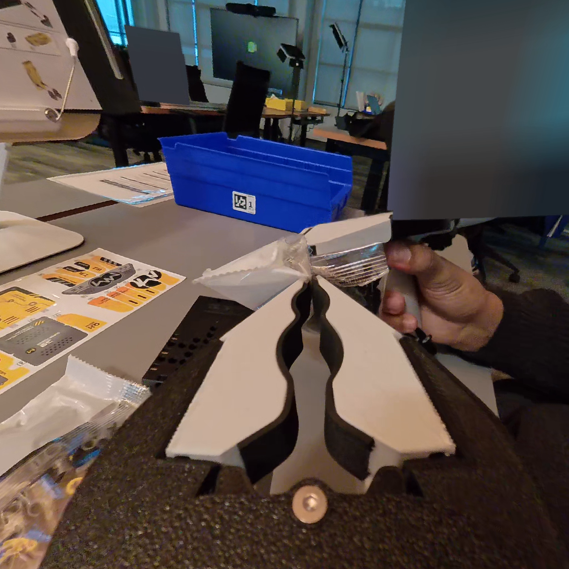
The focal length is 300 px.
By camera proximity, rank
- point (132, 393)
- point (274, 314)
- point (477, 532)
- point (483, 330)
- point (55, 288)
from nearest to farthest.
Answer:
1. point (477, 532)
2. point (274, 314)
3. point (132, 393)
4. point (483, 330)
5. point (55, 288)

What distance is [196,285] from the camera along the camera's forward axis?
35.4 cm

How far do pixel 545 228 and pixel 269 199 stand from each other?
7.253 feet

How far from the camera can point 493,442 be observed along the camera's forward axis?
59mm

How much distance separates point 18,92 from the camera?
0.317 meters

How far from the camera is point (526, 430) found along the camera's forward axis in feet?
0.714

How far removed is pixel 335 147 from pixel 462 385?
195.0 cm

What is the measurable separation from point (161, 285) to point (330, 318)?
0.286 metres

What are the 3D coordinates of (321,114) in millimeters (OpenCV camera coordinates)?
(562, -2386, 4505)

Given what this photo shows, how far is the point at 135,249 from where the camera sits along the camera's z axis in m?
0.414

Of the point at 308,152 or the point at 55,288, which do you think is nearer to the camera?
the point at 55,288

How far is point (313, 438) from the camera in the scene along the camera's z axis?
0.652 ft

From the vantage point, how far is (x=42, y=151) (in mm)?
3680

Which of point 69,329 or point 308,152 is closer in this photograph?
point 69,329

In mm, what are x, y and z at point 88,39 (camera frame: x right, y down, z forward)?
(-208, -262, 377)

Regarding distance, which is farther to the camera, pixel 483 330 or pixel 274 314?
pixel 483 330

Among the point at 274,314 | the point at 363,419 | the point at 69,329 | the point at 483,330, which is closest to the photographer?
the point at 363,419

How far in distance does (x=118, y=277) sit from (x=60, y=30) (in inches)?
9.89

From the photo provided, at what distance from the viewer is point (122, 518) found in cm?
5.3

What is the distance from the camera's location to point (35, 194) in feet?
1.785

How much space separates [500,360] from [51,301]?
42.2 centimetres

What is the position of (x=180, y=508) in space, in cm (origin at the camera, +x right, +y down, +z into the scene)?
(-1.7, 3.8, 5.0)

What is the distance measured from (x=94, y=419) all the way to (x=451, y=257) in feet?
1.687
